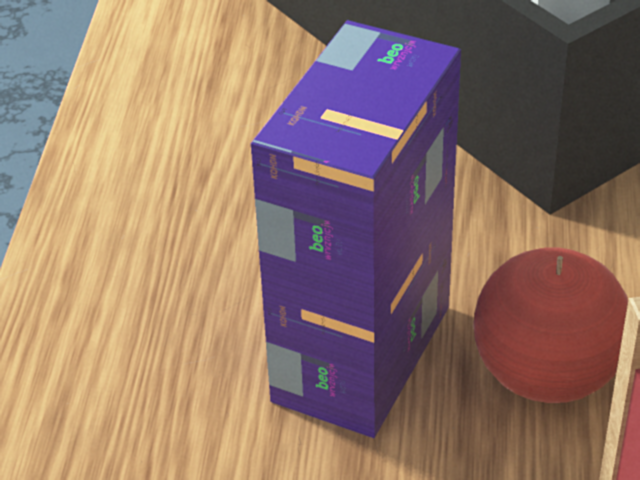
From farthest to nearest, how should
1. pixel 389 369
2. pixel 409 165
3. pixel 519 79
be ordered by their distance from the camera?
pixel 519 79 > pixel 389 369 > pixel 409 165

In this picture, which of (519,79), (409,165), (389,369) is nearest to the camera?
(409,165)

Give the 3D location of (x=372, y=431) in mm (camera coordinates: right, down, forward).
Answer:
(26, 94, 736)

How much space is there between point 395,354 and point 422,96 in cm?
13.9

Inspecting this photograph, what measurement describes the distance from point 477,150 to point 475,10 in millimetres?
96

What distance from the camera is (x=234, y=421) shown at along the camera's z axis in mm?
751

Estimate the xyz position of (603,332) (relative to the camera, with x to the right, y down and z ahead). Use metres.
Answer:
(0.135, 0.044, 0.710)

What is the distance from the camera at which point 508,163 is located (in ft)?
2.842

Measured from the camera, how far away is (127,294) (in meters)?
0.818

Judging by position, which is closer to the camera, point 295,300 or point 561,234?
point 295,300

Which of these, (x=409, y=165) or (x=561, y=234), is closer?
(x=409, y=165)

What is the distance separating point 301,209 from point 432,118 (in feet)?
0.247

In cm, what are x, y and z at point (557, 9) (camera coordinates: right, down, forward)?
(13.4, -13.0, 84.4)

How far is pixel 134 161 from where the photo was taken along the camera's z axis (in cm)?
90.0

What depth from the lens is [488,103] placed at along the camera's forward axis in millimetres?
856

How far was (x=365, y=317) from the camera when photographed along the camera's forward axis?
0.682m

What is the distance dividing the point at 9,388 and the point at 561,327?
28.4cm

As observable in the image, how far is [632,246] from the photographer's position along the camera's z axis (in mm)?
835

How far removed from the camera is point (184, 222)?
0.859 meters

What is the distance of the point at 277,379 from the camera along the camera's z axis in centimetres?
74.3

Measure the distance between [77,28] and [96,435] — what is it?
1.411 meters

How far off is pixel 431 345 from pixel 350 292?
0.122 meters
